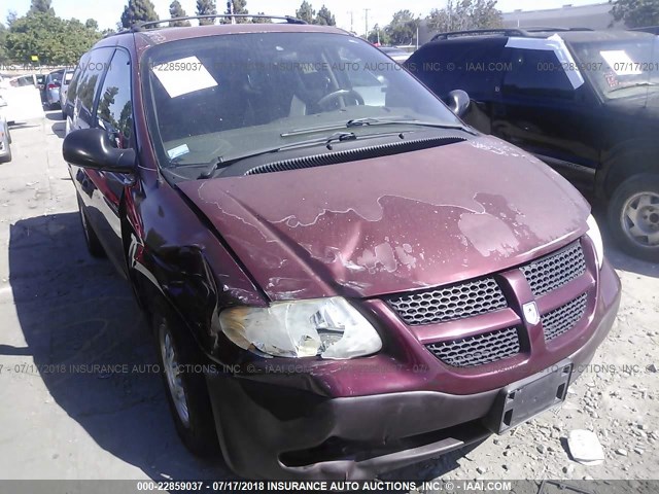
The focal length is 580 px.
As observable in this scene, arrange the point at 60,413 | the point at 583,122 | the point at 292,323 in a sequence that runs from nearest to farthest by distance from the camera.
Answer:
the point at 292,323 < the point at 60,413 < the point at 583,122

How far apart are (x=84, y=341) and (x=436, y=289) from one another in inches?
109

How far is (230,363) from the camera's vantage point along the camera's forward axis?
2.02 metres

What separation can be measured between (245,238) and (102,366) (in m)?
1.93

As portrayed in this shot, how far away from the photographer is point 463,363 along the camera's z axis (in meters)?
2.02

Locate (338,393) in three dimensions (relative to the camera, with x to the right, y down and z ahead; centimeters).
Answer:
(3, 47, 188)

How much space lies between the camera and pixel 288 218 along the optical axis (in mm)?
2205

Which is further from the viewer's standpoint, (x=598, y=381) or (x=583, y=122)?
(x=583, y=122)

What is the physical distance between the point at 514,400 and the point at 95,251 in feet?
14.1

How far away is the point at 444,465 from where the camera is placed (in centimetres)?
260

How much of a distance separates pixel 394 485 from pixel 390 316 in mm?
972

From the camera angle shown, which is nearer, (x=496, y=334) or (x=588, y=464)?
(x=496, y=334)

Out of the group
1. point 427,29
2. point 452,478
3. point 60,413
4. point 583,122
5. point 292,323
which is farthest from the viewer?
point 427,29

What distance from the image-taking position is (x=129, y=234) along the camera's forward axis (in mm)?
3025

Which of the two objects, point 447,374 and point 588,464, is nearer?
point 447,374

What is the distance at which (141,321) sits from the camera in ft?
13.3

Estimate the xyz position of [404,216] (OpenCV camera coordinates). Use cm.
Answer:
(28, -12, 222)

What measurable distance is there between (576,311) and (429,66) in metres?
4.94

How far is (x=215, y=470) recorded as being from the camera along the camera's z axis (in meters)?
2.61

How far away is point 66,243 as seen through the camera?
19.2 feet

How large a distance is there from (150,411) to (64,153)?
140 cm

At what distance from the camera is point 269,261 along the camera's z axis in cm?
203

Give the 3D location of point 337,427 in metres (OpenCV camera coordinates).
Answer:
(0.03, 0.59, 1.91)
